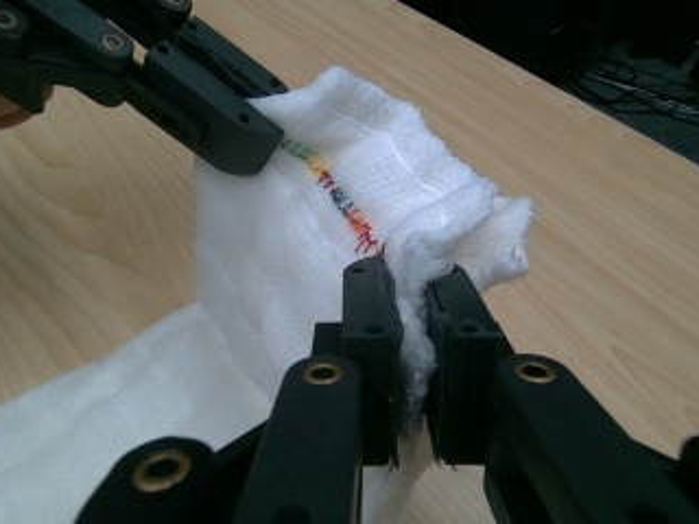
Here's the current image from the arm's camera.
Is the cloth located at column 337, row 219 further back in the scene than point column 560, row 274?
No

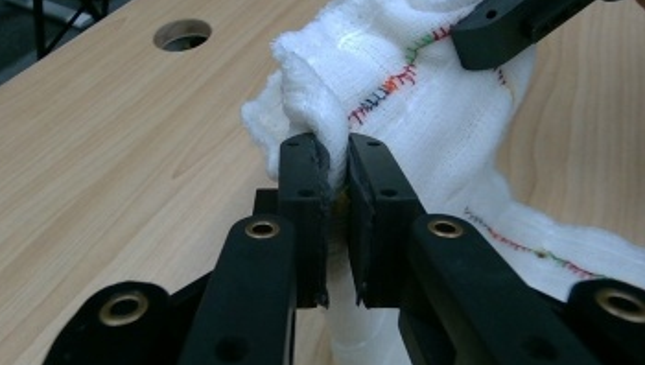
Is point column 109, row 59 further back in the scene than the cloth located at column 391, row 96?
Yes

